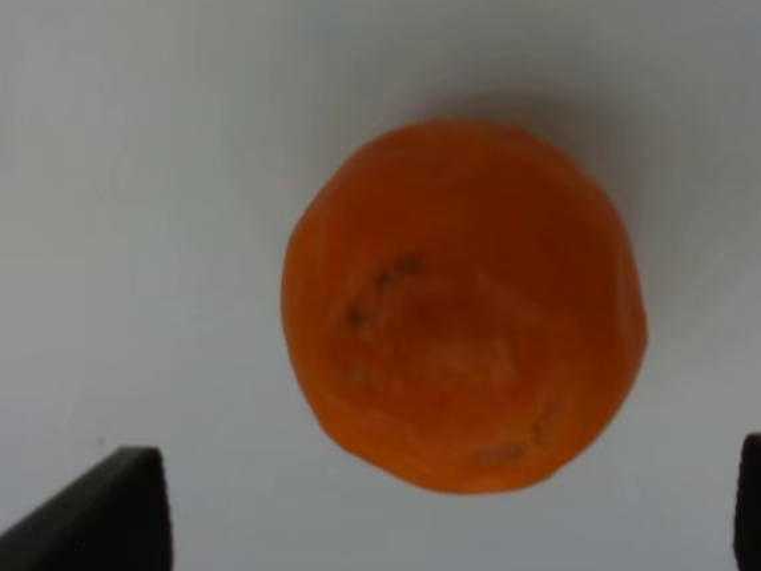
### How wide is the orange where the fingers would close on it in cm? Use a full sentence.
The physical width of the orange comes out to 7.1 cm.

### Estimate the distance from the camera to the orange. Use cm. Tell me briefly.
The orange appears at a camera distance of 13.6 cm.

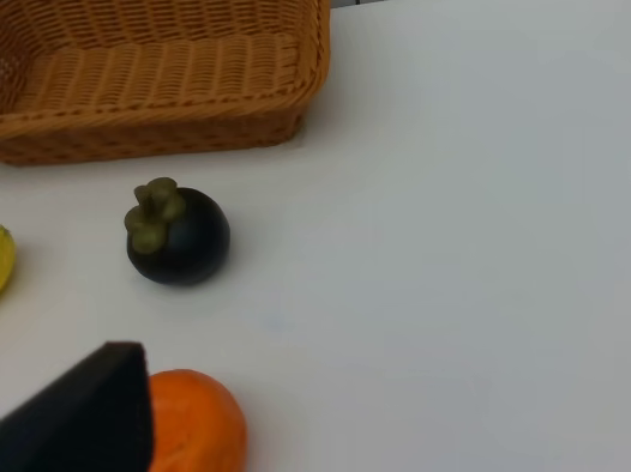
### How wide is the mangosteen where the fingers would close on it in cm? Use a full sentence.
The physical width of the mangosteen comes out to 6.6 cm.

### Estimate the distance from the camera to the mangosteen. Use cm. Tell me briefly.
The mangosteen appears at a camera distance of 44.2 cm.

